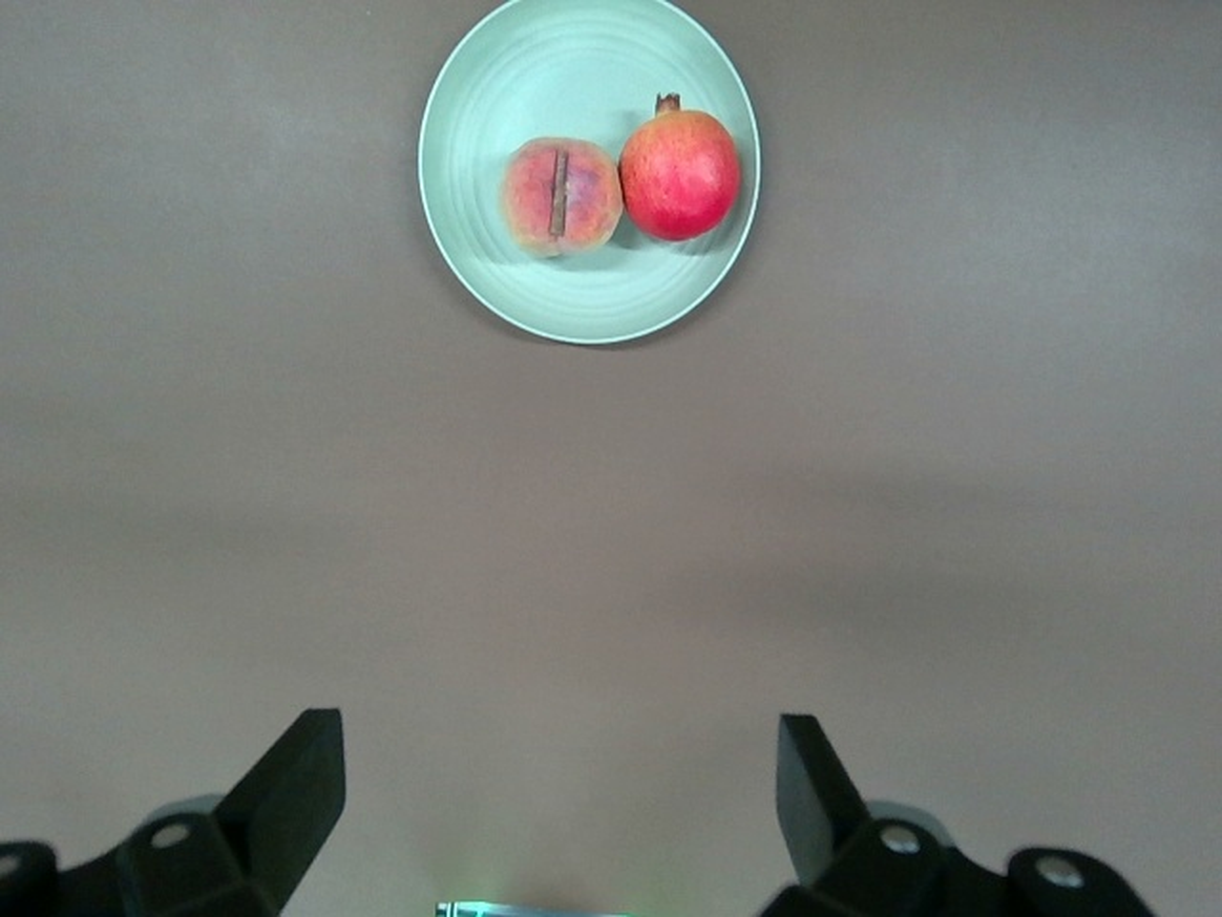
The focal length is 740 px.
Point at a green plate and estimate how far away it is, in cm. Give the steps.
Position in the image: (548, 67)
Edge pixels: (419, 171), (758, 171)
Size in pixels = 758 - 419 = 339 px
Physical size ≈ 22.7 cm
Depth = focal length · physical size / size in pixels = 740 · 22.7 / 339 = 49.6 cm
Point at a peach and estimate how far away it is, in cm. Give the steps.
Position in the image: (562, 201)
Edge pixels: (501, 197), (621, 197)
Size in pixels = 621 - 501 = 120 px
Physical size ≈ 7.5 cm
Depth = focal length · physical size / size in pixels = 740 · 7.5 / 120 = 46.2 cm
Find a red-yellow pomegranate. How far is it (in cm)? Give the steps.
Position in the image: (680, 176)
Edge pixels: (645, 232), (713, 117)
Size in pixels = √((713 - 645)² + (232 - 117)²) = 134 px
Physical size ≈ 7.9 cm
Depth = focal length · physical size / size in pixels = 740 · 7.9 / 134 = 43.6 cm
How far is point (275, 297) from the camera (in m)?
0.530
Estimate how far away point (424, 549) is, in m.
0.575
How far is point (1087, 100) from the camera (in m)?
0.502
